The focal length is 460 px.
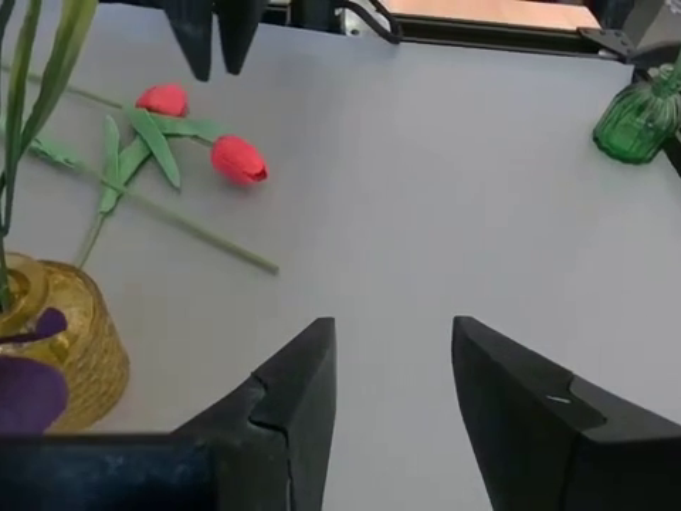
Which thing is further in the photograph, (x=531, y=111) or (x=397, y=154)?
(x=531, y=111)

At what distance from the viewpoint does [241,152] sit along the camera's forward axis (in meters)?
0.353

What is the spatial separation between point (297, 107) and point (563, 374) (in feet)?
1.322

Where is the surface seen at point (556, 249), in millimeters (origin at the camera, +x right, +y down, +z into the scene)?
(176, -5, 366)

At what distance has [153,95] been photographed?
0.401 metres

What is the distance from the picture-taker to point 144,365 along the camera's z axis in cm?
28.4

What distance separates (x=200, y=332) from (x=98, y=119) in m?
0.228

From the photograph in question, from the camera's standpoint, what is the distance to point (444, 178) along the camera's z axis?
0.401 metres

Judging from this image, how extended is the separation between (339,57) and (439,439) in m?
0.391

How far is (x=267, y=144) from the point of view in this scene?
40.4cm

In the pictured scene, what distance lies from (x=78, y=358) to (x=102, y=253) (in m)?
0.128

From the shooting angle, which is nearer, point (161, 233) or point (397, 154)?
point (161, 233)

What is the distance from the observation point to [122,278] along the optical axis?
0.317 metres

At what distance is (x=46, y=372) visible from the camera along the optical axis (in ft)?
0.251

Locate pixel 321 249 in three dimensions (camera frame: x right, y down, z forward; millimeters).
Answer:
(-14, -5, 345)

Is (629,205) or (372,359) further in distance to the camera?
(629,205)

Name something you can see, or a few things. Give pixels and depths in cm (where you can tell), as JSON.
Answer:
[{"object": "green vase", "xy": [634, 121], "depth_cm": 41.9}, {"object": "yellow vase", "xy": [37, 341]}]

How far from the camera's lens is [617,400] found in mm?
65
